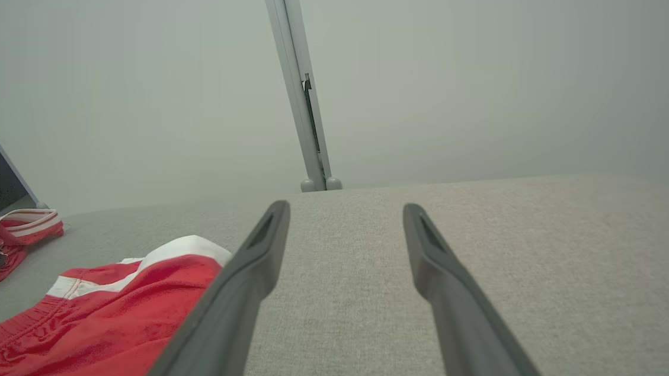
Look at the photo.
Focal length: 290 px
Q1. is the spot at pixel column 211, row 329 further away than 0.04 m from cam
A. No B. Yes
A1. B.

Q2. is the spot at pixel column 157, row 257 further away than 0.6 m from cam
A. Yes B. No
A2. B.

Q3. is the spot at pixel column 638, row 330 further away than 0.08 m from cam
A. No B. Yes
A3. B.

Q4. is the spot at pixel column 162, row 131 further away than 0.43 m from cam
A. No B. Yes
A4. B.

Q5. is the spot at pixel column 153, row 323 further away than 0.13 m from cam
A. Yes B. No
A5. A.

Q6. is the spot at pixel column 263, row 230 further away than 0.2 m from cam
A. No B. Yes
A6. A.

